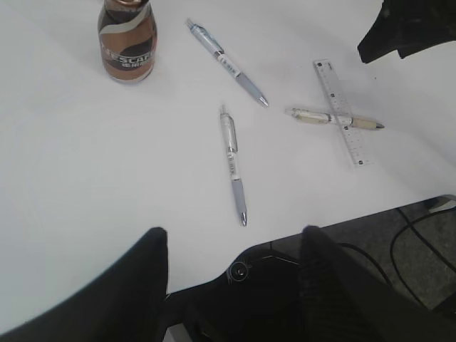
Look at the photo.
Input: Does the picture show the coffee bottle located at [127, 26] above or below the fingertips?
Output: Above.
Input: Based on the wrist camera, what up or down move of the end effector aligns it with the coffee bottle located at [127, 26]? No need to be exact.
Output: 3 inches up.
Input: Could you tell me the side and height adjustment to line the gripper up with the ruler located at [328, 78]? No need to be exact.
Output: 5 inches right; 0 inches up.
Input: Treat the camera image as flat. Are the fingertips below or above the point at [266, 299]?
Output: Above.
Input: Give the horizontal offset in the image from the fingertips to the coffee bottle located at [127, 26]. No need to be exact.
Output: 4 inches left.
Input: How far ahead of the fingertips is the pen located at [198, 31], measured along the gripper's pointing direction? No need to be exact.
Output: 15 inches.
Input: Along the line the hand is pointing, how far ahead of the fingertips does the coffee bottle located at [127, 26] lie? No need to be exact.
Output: 9 inches.
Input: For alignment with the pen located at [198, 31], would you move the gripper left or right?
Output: Left.
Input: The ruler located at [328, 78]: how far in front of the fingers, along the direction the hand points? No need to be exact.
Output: 16 inches.
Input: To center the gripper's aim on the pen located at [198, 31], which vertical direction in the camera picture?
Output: Up.
